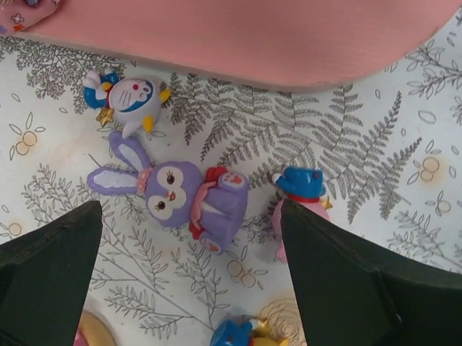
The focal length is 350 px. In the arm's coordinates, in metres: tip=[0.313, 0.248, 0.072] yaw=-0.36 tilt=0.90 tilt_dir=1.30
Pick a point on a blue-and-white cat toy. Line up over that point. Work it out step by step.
Blue-and-white cat toy: at (129, 101)
Where the gripper would land: (198, 202)
Gap right in the picture ≈ -0.037 m
Gap up in the picture ≈ 0.052 m
Picture right, in the arm's axes = (cos(yaw), sin(yaw)) = (cos(-0.36), sin(-0.36)) = (0.936, -0.352)
Picture up, in the arm's axes = (-sin(yaw), cos(yaw)) = (0.352, 0.936)
Move = gap right × picture right + gap up × picture up = -0.037 × (0.936, -0.352) + 0.052 × (0.352, 0.936) = (-0.016, 0.062) m
New position = tip + move = (0.313, 0.248) + (-0.016, 0.062) = (0.297, 0.310) m
Length of the move = √((-0.016)² + 0.062²) = 0.064 m
Lined up to begin with (within 0.02 m)? 0.064 ≥ 0.02, so no
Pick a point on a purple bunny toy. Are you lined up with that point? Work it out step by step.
Purple bunny toy: at (181, 197)
Where the gripper would land: (198, 202)
Gap right in the picture ≈ -0.009 m
Gap up in the picture ≈ 0.003 m
Picture right, in the arm's axes = (cos(yaw), sin(yaw)) = (cos(-0.36), sin(-0.36)) = (0.936, -0.352)
Picture up, in the arm's axes = (-sin(yaw), cos(yaw)) = (0.352, 0.936)
Move = gap right × picture right + gap up × picture up = -0.009 × (0.936, -0.352) + 0.003 × (0.352, 0.936) = (-0.007, 0.006) m
New position = tip + move = (0.313, 0.248) + (-0.007, 0.006) = (0.306, 0.254) m
Length of the move = √((-0.007)² + 0.006²) = 0.009 m
Lined up (within 0.02 m)? 0.009 < 0.02, so yes
